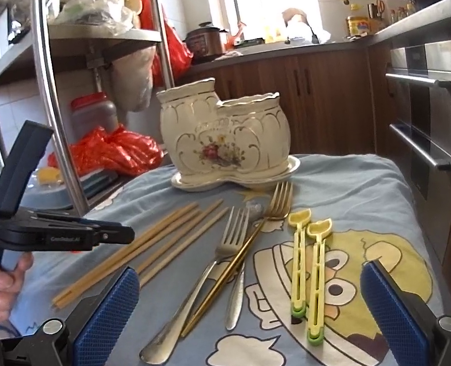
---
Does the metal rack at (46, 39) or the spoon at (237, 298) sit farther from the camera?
The metal rack
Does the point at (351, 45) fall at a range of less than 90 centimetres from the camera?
No
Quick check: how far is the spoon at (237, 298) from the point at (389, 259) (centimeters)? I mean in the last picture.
12.1 centimetres
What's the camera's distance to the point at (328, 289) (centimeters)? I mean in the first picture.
17.8 centimetres
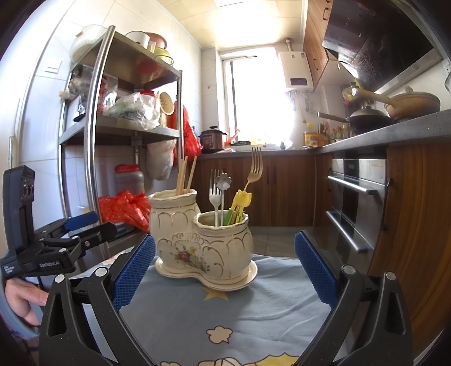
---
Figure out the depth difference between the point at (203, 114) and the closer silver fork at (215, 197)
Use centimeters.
173.9 centimetres
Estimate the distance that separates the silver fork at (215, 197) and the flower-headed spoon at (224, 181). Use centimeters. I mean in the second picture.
3.0 centimetres
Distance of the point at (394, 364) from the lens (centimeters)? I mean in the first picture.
10.6 centimetres
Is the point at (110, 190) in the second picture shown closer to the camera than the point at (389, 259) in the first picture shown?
No
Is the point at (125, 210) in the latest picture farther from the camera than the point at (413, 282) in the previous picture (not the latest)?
Yes
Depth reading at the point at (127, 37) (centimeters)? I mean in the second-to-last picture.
72.9 centimetres
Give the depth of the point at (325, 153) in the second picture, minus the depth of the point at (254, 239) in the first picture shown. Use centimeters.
77.1 centimetres
